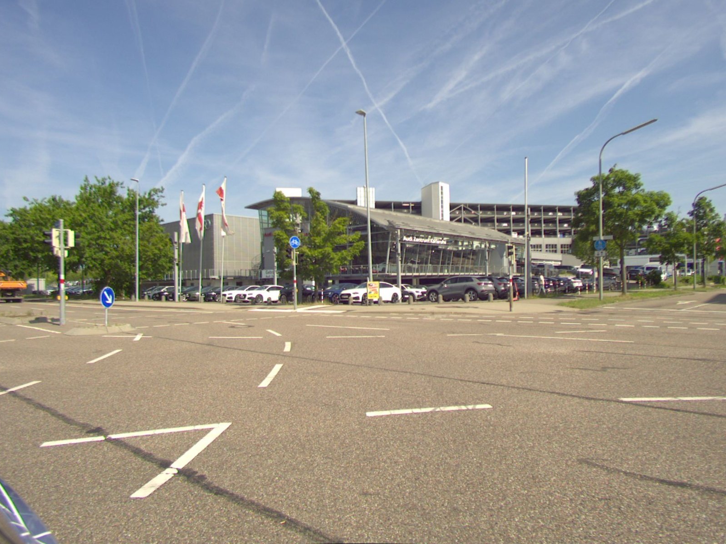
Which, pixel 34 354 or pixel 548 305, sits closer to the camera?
pixel 34 354

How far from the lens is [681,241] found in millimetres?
34183

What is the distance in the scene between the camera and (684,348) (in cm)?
866

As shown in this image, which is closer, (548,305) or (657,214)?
(548,305)

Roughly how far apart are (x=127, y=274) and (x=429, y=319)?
110ft

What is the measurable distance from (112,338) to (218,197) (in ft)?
69.1

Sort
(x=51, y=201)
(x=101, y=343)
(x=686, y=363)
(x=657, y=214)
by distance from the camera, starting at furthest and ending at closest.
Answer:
(x=51, y=201) > (x=657, y=214) > (x=101, y=343) > (x=686, y=363)

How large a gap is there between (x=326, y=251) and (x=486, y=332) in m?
13.8

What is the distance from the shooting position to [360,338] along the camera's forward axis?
11008 mm

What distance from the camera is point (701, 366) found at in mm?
6787

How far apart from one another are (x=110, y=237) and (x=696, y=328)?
41.5 m

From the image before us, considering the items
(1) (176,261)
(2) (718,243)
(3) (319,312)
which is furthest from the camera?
(2) (718,243)

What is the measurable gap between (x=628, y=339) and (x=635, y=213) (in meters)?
18.3

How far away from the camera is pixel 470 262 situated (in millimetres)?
59291

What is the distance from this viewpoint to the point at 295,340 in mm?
10952

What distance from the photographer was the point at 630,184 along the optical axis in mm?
26454

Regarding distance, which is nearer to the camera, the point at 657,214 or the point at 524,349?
the point at 524,349

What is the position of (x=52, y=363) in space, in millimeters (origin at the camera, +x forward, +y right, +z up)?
(8322, -5693, -1640)

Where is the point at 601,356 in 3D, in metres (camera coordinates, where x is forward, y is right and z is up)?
(7.96, 4.20, -1.45)

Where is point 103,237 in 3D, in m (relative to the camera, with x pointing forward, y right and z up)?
(43.25, -24.74, 3.19)

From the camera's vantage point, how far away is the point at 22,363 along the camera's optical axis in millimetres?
8364

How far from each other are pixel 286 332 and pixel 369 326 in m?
2.85

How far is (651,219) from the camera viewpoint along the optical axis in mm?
25143
